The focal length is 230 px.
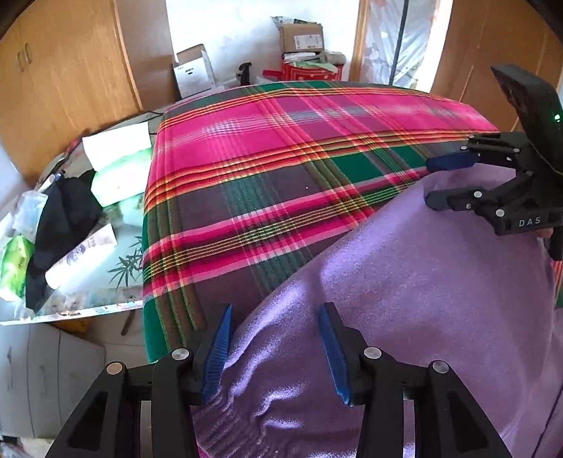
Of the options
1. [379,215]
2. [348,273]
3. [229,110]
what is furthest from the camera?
[229,110]

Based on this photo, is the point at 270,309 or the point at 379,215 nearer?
the point at 270,309

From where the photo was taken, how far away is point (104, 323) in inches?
27.95

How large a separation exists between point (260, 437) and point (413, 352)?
0.095 metres

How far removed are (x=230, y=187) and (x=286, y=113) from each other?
0.139 meters

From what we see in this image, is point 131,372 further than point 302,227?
No

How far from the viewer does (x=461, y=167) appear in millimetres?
177

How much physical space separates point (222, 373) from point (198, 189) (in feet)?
0.441

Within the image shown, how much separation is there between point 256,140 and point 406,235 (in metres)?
0.160

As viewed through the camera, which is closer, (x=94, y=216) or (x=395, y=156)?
(x=395, y=156)

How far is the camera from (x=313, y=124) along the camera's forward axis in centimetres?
24.1

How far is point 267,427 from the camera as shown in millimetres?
82

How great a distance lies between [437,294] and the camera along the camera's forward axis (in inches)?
4.92

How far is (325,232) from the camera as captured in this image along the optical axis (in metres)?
0.155

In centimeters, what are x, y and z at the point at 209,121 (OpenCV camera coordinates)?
(-8.3, -12.7, 24.4)

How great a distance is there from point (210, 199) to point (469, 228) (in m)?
0.221

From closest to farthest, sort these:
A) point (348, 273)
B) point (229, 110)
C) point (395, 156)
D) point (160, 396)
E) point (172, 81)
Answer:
point (160, 396), point (348, 273), point (395, 156), point (229, 110), point (172, 81)

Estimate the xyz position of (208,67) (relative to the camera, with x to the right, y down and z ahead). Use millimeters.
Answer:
(-353, -807, 905)

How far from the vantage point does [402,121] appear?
0.886ft

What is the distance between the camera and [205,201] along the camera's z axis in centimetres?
16.8

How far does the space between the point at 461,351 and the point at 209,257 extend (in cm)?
17.5

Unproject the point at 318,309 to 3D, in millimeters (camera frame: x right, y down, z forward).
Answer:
(20, 42, 116)

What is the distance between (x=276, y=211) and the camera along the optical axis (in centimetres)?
16.5
